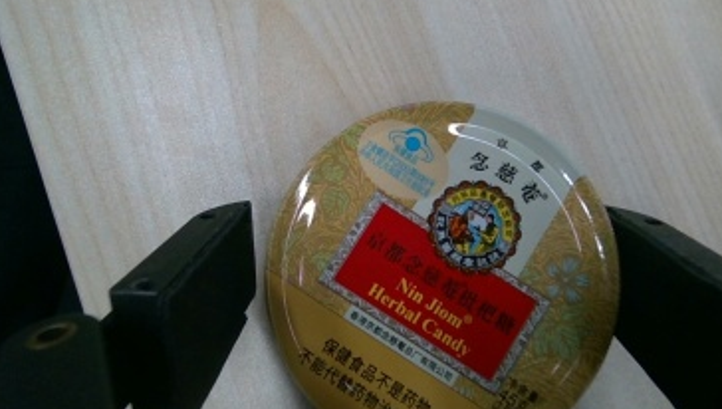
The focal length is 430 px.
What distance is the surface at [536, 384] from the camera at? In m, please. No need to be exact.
around 0.08 m
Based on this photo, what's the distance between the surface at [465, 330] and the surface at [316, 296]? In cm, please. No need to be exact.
around 3 cm
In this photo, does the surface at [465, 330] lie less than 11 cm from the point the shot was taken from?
yes
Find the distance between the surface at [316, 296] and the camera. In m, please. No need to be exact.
around 0.08 m
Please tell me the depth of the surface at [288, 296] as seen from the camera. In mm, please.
around 80 mm
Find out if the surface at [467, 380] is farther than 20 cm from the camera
no
